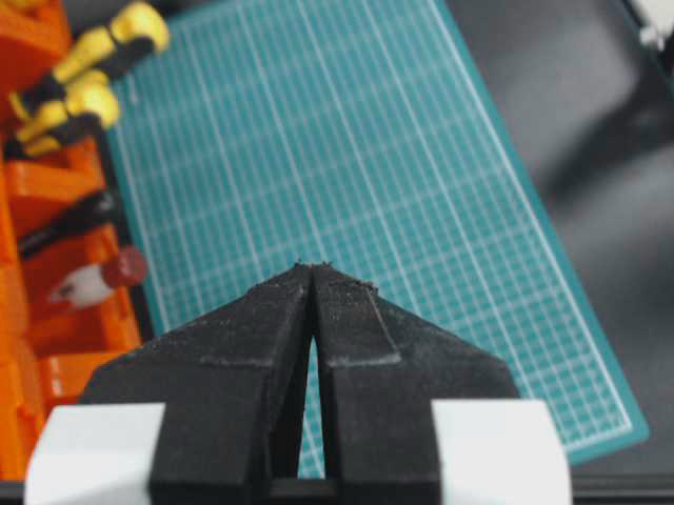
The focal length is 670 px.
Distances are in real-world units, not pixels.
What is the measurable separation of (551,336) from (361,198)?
0.544 feet

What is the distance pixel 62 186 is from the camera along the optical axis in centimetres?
35.6

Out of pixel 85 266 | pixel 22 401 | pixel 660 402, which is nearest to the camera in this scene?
pixel 22 401

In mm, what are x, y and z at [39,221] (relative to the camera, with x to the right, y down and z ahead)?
(-153, -15, 360)

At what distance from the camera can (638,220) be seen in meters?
0.470

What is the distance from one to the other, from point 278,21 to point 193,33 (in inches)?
2.97

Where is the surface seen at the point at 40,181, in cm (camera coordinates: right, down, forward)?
(-14.7, -3.5, 34.6)

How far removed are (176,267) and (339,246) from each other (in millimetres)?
127

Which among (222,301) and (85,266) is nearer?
(85,266)

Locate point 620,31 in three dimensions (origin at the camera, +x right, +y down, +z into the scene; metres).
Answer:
(0.227, -0.167, 0.511)

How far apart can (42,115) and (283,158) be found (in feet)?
0.659

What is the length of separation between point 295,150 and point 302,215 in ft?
0.178

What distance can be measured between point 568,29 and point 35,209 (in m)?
0.406

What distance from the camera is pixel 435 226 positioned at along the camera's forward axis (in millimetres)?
485

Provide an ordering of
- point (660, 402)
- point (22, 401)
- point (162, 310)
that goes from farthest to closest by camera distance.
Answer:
1. point (162, 310)
2. point (660, 402)
3. point (22, 401)

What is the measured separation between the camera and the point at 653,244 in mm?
466

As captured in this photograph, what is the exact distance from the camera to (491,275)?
46.7 cm

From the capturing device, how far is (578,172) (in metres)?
0.484

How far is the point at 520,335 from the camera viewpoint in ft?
1.487

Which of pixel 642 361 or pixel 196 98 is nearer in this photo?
pixel 642 361

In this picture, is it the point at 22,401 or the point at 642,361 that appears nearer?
the point at 22,401

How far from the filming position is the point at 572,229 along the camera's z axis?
18.71 inches

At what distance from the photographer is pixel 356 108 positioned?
1.720ft
